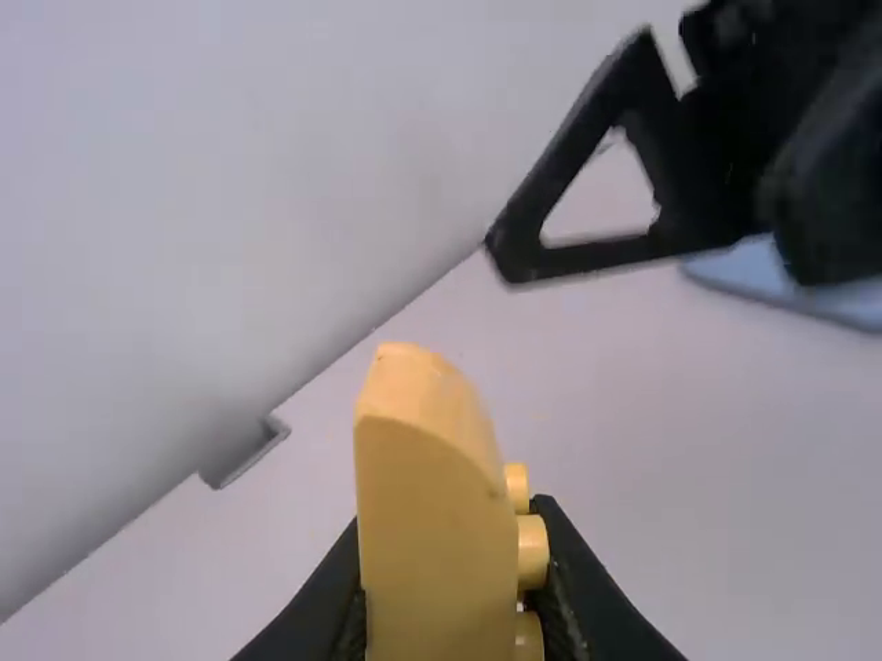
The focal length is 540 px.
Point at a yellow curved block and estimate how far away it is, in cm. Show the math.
Pixel: (436, 512)
Endpoints: (359, 507), (507, 499)
Span in pixels = √((507 - 359)² + (507 - 499)²) = 148 px
Real span ≈ 1.9 cm
Depth = focal length × real span / span in pixels = 540 × 1.9 / 148 = 6.9 cm
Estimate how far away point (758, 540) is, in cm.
29.7
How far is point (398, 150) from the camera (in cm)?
45.3
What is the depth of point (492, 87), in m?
0.514
